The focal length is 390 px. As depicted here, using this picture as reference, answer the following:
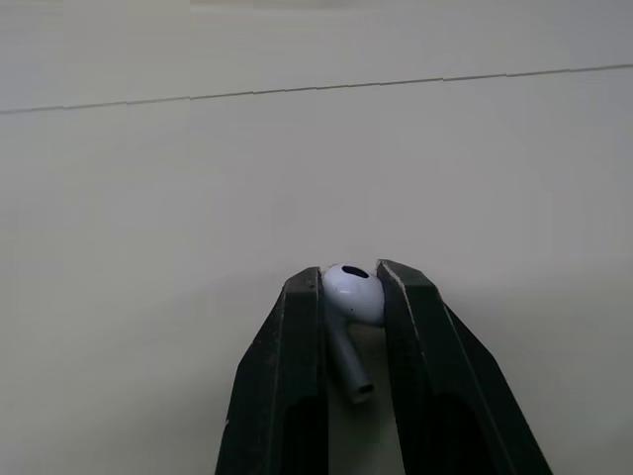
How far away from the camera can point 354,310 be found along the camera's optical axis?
3.48 inches

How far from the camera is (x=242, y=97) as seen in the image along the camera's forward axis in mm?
179

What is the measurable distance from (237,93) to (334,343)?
0.454 ft

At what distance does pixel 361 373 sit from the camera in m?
0.082

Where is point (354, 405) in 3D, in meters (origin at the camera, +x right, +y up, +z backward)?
(0.009, -0.041, -0.095)

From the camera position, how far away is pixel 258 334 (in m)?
0.070

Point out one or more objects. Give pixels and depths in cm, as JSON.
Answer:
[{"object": "earbud", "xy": [353, 293], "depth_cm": 8.8}]

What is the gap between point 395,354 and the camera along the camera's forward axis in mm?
78

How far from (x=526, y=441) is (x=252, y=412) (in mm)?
40

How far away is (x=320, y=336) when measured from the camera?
6.8cm

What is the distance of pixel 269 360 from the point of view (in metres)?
0.066

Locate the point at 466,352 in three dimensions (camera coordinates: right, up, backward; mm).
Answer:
(25, -20, -65)

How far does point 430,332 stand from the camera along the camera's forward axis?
6.7 cm

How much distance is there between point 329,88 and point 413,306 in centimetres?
14.0
